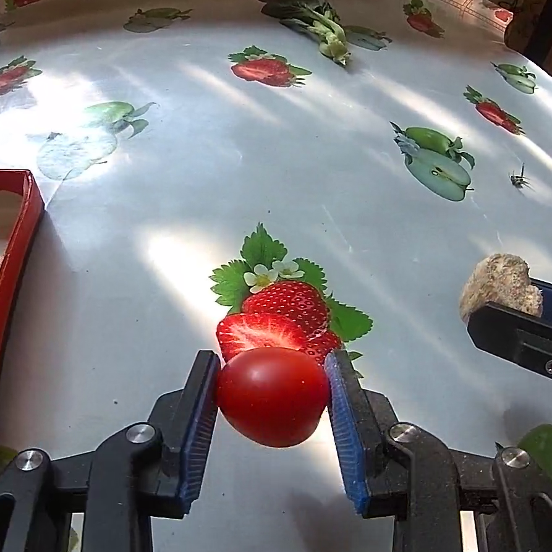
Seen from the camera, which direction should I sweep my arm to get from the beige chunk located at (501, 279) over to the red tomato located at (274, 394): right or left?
left
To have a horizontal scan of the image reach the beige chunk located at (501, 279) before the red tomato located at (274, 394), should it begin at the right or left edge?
right
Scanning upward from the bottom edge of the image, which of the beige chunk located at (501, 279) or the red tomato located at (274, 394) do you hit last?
the beige chunk
